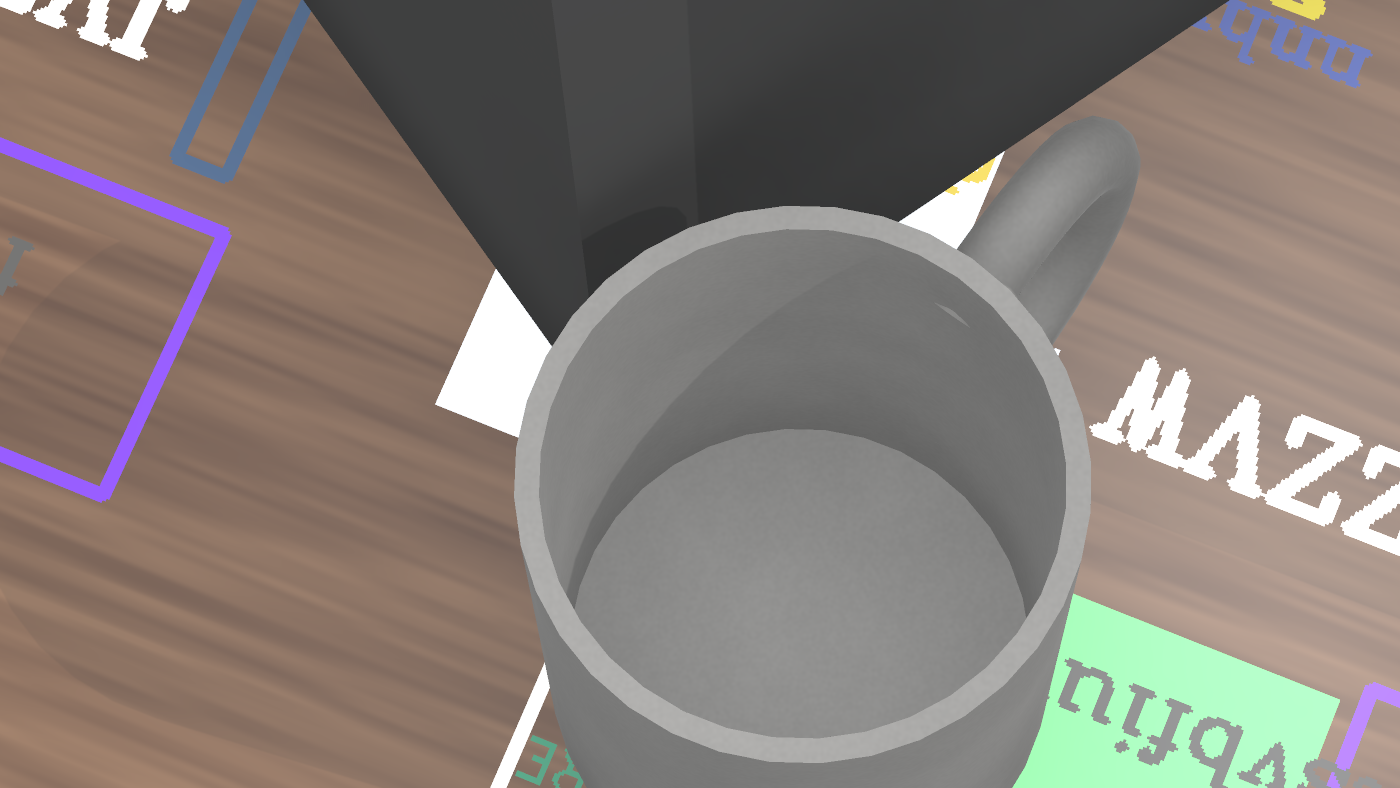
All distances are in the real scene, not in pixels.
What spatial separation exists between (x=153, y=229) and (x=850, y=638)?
0.12 metres

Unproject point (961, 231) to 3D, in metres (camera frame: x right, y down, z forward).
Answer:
(0.037, -0.023, 0.694)

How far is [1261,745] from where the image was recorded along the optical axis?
0.67 metres

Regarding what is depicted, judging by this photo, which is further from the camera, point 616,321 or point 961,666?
point 961,666

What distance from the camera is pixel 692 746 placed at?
581mm

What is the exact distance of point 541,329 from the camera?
689 millimetres

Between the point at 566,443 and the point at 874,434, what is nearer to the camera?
the point at 566,443

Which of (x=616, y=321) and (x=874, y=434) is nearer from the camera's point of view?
(x=616, y=321)

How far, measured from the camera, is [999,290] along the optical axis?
593 millimetres

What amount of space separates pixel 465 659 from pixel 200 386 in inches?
2.16

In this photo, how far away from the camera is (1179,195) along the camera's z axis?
0.69m

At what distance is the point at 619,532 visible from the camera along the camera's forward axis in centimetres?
67.8

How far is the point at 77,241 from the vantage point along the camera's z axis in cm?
69.5

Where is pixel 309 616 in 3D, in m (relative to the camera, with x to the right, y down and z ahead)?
(-0.054, 0.031, 0.680)

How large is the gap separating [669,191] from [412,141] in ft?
0.28

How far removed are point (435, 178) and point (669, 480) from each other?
5.6cm

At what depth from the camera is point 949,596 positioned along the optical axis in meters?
0.68

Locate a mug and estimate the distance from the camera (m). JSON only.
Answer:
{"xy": [820, 490], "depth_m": 0.679}
